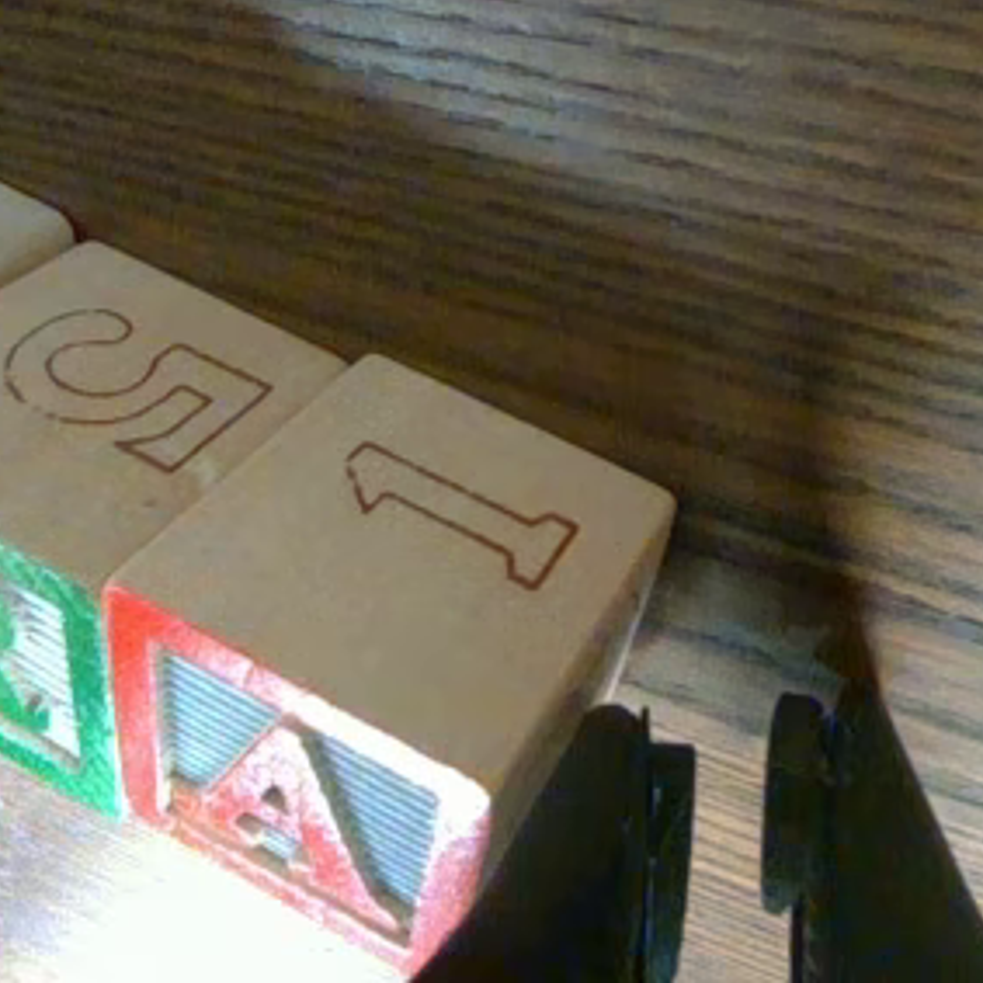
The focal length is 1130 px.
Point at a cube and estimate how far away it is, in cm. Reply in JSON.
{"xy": [373, 620], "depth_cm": 7.5}
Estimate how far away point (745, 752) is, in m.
0.104
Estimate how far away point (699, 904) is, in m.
0.120
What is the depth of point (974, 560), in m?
0.083
